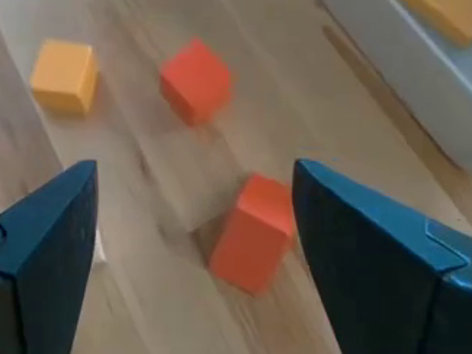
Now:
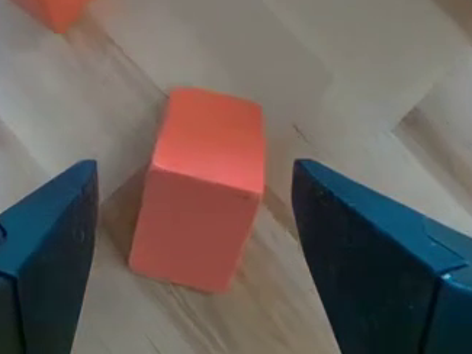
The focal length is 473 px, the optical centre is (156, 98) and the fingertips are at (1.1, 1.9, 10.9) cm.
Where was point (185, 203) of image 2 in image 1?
[249, 231]
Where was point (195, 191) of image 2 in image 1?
[257, 225]
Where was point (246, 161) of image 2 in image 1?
[286, 217]
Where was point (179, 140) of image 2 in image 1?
[252, 196]
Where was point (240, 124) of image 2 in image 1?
[286, 197]
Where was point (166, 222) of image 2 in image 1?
[237, 241]
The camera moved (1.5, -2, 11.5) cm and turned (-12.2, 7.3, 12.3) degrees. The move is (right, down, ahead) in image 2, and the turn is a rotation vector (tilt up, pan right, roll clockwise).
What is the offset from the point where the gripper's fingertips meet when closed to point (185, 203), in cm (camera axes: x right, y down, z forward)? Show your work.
Same point in image 1: (249, 231)
Lens distortion: small
With the camera's turn undone = (249, 231) rotated by (12.2, -7.3, -12.3) degrees = (200, 111)
Disparity in y = 111 - 203 = -92 px
Pixels from centre = 111 - 98 = 13 px
Depth = (focal length * move down - pixels from centre * move ahead) / disparity = (473 * (-2) - 13 * 11.5) / (-92) = (-946 - 149.5) / (-92) = -1095.5 / (-92) = 11.9 cm
Right of the camera = (x - centre x) * depth / focal length = (185 - 156) * 11.9 / 473 = 0.7 cm
Down from the camera = (y - centre y) * depth / focal length = (203 - 98) * 11.9 / 473 = 2.6 cm
From the fingertips = (right, down, depth) - fingertips = (0.7, 2.6, 11.9) - (1.1, 1.9, 10.9) = (-0.4, 0.7, 1.0) cm
Would the fingertips close on that exact spot? maybe
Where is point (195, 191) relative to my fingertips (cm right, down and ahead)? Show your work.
Same point in image 1: (257, 225)
Lens distortion: small
With the camera's turn undone = (257, 225) rotated by (12.2, -7.3, -12.3) degrees = (206, 104)
Disparity in y = 104 - 191 = -87 px
Pixels from centre = 104 - 98 = 6 px
Depth = (focal length * move down - pixels from centre * move ahead) / disparity = (473 * (-2) - 6 * 11.5) / (-87) = (-946 - 69) / (-87) = -1015 / (-87) = 11.7 cm
Right of the camera = (x - centre x) * depth / focal length = (195 - 156) * 11.7 / 473 = 1.0 cm
Down from the camera = (y - centre y) * depth / focal length = (191 - 98) * 11.7 / 473 = 2.3 cm
From the fingertips = (right, down, depth) - fingertips = (1.0, 2.3, 11.7) - (1.1, 1.9, 10.9) = (-0.1, 0.4, 0.8) cm
Would the fingertips close on that exact spot? maybe
